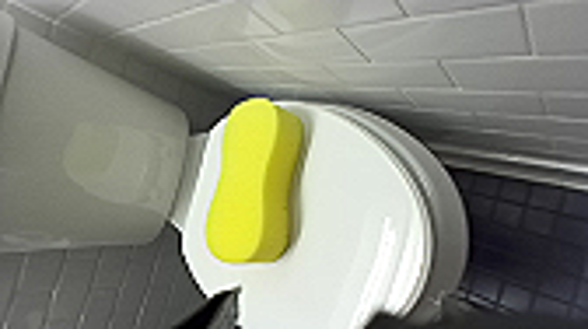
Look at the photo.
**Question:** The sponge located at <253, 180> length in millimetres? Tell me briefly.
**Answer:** Looks like 223 millimetres.

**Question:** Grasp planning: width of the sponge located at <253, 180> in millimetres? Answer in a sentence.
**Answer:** I'd estimate 104 millimetres.

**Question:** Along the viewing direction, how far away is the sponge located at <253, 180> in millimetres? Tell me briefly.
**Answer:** About 424 millimetres.

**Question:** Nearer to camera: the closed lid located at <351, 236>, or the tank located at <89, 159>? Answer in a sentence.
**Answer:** It's the closed lid.

